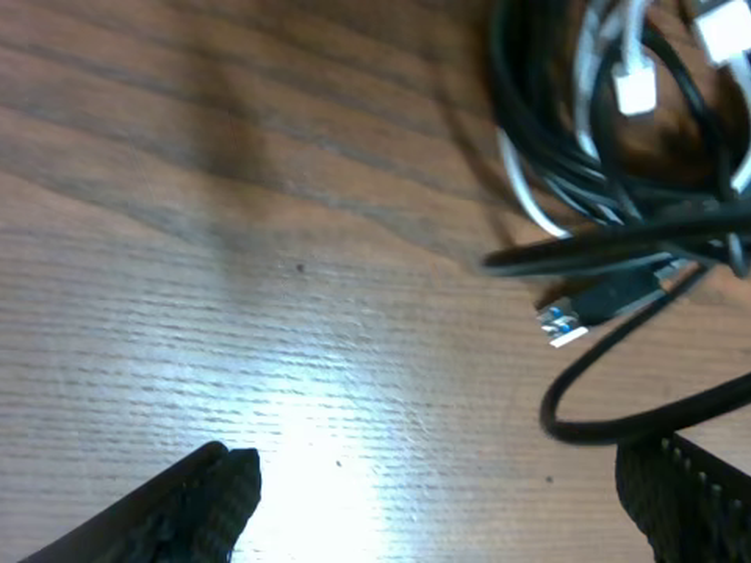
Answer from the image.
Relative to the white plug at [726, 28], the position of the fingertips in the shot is lower.
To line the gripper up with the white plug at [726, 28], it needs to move 0.09 meters right.
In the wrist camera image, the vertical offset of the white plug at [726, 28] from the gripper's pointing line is 0.07 meters up.
